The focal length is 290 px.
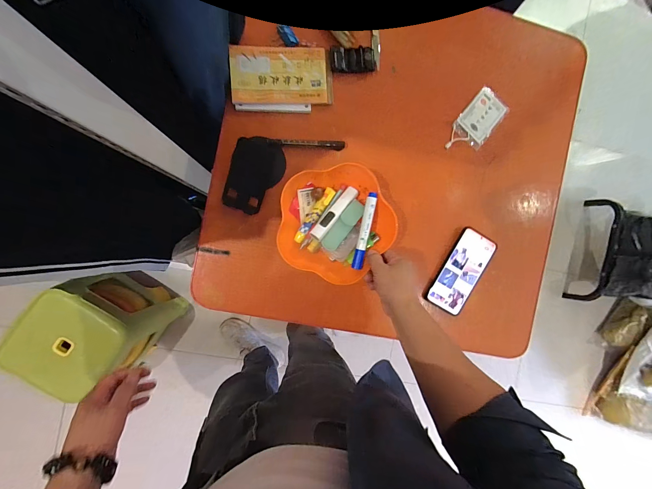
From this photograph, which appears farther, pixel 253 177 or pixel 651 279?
pixel 651 279

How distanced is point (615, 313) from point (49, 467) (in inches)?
73.46

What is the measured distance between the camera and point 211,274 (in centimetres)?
51.0

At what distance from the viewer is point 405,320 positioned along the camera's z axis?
0.405m

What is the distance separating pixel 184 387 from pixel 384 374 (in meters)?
0.850

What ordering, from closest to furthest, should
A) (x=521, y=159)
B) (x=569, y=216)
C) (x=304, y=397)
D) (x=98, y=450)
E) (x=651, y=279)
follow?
(x=98, y=450) → (x=304, y=397) → (x=521, y=159) → (x=651, y=279) → (x=569, y=216)

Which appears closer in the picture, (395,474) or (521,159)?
(395,474)

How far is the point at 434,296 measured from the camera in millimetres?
561

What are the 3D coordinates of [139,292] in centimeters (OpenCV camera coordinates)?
(-62.4, 15.9, 98.1)

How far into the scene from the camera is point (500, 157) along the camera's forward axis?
58.5 cm

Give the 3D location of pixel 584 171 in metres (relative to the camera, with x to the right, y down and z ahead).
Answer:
(1.234, -0.347, 1.404)

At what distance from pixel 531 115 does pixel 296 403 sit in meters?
0.703

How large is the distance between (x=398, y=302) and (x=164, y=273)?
1.011 m

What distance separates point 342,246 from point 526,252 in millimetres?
391

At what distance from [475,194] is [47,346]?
111.4 cm

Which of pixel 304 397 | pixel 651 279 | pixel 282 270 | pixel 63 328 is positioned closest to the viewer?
pixel 304 397

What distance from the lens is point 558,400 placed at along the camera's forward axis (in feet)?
4.505

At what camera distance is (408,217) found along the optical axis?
0.560 meters

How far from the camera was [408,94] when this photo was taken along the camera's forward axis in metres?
0.550

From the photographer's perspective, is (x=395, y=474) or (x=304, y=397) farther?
(x=304, y=397)

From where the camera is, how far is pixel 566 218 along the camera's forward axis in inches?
54.42

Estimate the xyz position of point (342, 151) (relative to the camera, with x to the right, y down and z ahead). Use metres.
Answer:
(0.030, -0.170, 0.535)

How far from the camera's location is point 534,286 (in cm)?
59.5
